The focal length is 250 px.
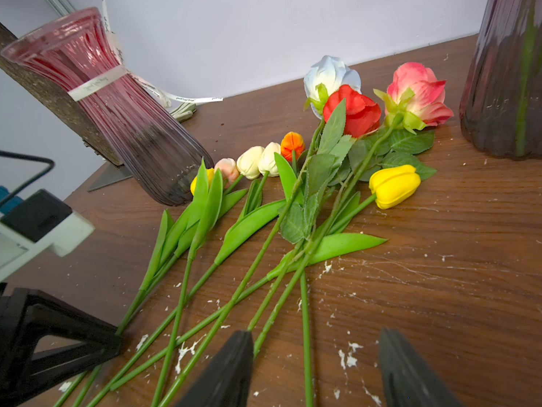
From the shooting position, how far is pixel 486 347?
0.133 meters

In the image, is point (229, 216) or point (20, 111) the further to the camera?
point (20, 111)

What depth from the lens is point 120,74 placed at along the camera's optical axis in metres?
0.322

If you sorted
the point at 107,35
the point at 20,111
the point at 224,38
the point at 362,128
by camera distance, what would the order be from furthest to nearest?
1. the point at 20,111
2. the point at 224,38
3. the point at 107,35
4. the point at 362,128

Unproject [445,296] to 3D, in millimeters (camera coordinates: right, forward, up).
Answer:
(125, 160, -62)

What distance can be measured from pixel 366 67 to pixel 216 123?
35.4 centimetres

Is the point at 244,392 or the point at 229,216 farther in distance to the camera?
the point at 229,216

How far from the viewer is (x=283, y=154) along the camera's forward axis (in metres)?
0.323

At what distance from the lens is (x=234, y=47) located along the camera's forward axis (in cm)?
59.0

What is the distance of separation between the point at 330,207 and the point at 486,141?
0.515 ft

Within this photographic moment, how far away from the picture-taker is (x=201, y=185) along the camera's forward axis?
341 millimetres

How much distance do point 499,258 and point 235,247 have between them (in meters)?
0.243

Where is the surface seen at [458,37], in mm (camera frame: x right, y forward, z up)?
(322, 381, 266)

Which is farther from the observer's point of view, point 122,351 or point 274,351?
point 122,351

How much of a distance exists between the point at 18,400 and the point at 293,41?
0.596 metres

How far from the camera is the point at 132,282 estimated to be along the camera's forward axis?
34.1 centimetres

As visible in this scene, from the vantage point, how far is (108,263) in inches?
15.70

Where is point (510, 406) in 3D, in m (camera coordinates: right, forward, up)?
(0.128, 0.114, -0.102)

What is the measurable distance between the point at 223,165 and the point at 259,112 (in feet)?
0.745

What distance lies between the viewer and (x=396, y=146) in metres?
0.255

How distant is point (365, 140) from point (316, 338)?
7.66 inches

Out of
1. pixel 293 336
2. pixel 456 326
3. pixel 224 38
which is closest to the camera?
pixel 456 326

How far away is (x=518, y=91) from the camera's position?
16.5 centimetres
